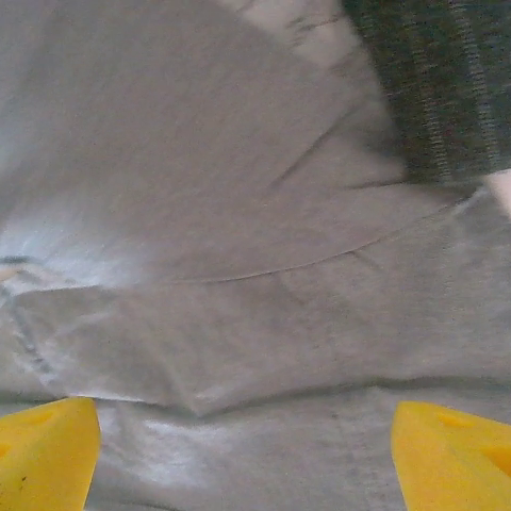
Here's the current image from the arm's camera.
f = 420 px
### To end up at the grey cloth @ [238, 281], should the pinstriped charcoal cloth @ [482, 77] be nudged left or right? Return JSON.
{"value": "left"}

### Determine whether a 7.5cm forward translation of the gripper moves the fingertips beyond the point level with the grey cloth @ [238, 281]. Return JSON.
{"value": false}

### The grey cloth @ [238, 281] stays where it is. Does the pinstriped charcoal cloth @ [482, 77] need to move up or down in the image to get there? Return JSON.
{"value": "down"}

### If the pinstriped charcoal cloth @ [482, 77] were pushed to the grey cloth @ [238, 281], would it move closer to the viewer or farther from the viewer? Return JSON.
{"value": "farther"}

